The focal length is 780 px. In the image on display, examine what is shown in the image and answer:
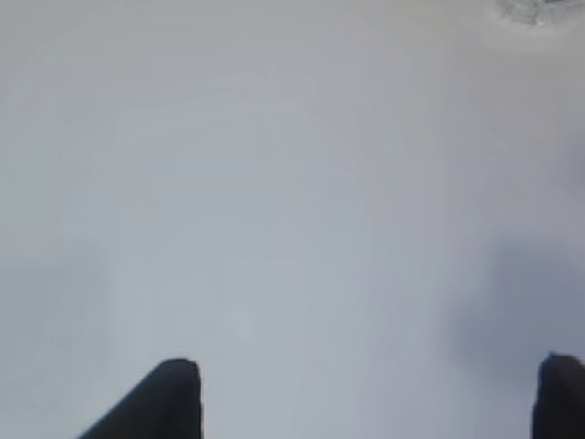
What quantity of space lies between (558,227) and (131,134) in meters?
0.22

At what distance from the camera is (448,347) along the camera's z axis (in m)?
0.37

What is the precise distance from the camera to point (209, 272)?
0.39 m

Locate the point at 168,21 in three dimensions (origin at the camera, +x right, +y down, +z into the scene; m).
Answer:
(-0.067, -0.107, 0.429)

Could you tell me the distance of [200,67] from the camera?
42.0cm

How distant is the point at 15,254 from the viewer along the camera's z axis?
1.286 feet

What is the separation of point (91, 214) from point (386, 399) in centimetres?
17.0

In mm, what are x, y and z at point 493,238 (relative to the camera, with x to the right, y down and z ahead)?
(100, 10, 385)

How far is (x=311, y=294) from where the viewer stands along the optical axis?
1.247 ft

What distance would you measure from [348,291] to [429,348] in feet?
0.16

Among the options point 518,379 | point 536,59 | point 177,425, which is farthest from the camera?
point 536,59

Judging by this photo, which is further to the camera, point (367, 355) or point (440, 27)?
point (440, 27)

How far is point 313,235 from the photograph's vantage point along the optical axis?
1.277 ft

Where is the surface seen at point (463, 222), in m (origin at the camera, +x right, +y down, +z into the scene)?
(0.086, 0.002, 0.388)

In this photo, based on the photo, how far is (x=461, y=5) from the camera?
426 mm

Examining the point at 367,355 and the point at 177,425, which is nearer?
the point at 177,425

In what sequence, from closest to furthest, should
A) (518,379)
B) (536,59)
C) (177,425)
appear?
(177,425) < (518,379) < (536,59)

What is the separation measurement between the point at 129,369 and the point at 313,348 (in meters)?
0.09

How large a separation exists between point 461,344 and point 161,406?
287 mm

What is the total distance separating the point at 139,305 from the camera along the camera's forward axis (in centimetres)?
38.2

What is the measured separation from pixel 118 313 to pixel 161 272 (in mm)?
27

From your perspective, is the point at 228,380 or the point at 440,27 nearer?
the point at 228,380

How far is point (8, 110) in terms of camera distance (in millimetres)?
416
